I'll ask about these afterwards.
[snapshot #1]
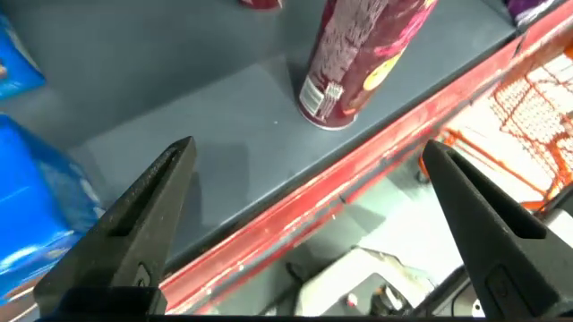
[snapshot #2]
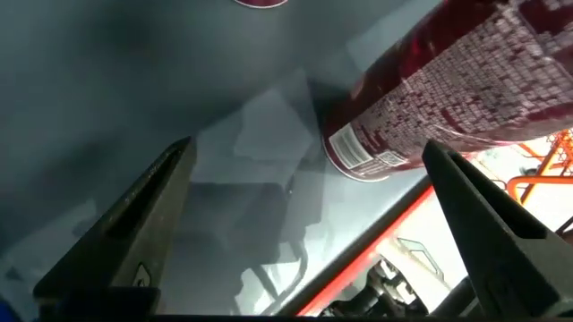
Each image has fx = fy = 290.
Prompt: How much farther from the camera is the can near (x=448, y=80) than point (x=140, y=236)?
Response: about 2.2 cm

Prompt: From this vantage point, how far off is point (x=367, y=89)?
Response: about 14.6 cm

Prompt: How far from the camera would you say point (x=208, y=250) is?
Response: about 18.1 cm

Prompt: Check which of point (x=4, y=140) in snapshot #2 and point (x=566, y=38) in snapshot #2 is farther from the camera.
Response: point (x=4, y=140) in snapshot #2

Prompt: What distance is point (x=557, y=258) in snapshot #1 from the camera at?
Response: about 7.0 cm

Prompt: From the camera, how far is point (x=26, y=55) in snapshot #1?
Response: about 24.6 cm

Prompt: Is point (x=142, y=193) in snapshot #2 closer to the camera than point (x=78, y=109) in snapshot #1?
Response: yes

